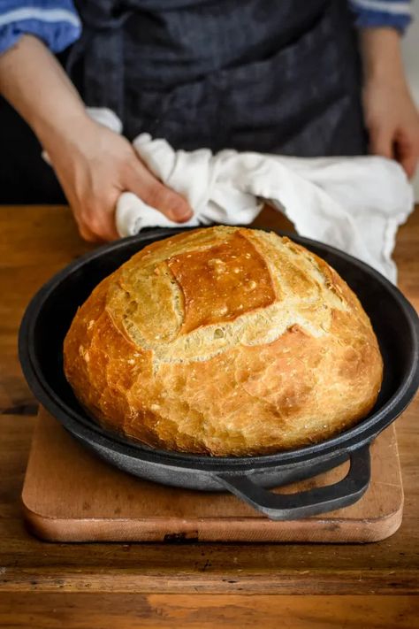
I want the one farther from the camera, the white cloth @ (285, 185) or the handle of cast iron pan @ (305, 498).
The white cloth
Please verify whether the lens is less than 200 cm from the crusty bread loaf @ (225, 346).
Yes
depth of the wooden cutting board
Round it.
About 80 cm
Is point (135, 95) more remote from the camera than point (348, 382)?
Yes
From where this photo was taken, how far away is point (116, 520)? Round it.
About 79 cm
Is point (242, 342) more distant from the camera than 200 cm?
No
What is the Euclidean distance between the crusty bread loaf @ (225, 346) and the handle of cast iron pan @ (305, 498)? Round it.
About 12 cm
